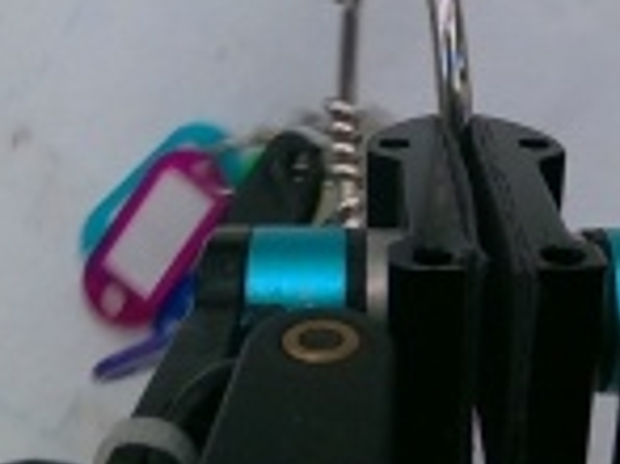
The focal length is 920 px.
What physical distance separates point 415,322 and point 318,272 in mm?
10

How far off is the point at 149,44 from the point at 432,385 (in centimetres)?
17.7

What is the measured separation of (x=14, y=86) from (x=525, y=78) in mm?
133

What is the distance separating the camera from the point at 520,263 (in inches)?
3.15

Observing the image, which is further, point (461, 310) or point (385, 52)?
point (385, 52)

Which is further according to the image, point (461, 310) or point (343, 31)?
point (343, 31)

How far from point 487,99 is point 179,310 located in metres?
0.092

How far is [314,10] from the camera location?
230 millimetres

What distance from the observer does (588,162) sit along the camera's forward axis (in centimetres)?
21.4

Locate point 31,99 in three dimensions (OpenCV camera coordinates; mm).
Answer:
(-73, -35, 244)

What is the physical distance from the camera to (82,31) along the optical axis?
242 millimetres

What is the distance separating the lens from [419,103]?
0.732 ft

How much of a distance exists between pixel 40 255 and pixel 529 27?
0.136m

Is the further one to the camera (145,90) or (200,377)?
(145,90)

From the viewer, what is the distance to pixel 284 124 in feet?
0.755

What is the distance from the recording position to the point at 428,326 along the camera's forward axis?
0.080 meters

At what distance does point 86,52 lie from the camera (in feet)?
0.792

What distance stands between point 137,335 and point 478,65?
108mm

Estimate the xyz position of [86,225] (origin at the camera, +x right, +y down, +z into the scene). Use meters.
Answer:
(-0.057, -0.002, 0.239)

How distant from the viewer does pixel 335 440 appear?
0.062 metres

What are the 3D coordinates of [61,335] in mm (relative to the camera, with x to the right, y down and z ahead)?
(-62, 25, 238)
